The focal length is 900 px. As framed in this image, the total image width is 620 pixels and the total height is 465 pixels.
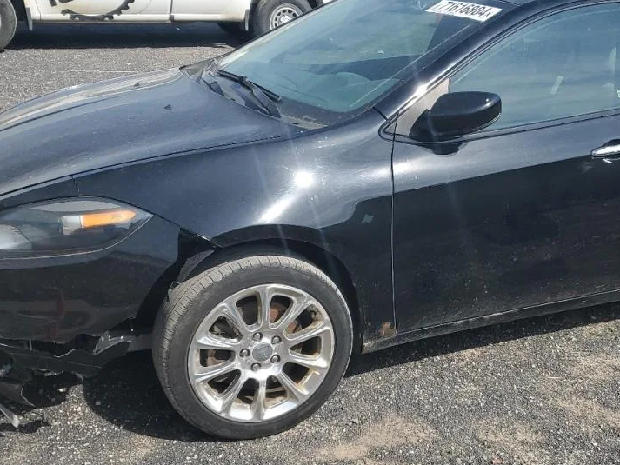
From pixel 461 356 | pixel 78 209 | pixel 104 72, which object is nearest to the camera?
pixel 78 209

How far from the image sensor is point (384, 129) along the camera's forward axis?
11.2ft

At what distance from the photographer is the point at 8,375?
3.21m

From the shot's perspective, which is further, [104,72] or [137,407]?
[104,72]

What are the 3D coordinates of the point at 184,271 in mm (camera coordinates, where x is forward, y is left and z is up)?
(3198, 434, -137)

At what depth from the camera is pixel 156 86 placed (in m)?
4.21

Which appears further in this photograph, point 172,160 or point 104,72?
point 104,72

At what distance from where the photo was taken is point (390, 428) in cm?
344

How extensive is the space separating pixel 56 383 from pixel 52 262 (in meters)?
0.81

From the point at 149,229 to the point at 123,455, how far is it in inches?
32.5

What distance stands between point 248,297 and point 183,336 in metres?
0.26

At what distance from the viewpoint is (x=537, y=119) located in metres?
3.61

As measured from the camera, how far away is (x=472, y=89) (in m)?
3.54

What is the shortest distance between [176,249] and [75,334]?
0.45 metres

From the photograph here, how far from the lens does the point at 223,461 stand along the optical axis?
10.7 ft

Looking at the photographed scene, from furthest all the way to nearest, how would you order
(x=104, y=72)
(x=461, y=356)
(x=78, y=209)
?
1. (x=104, y=72)
2. (x=461, y=356)
3. (x=78, y=209)

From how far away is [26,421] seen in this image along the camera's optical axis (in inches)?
137

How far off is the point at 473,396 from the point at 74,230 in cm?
170

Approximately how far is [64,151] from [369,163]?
112 centimetres

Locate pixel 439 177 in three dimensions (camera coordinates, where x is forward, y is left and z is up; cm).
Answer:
(341, -50, 21)

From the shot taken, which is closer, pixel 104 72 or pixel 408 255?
pixel 408 255

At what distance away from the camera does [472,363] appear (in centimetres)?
392

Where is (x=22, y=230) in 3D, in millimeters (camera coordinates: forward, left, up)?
(3143, 966, 6)
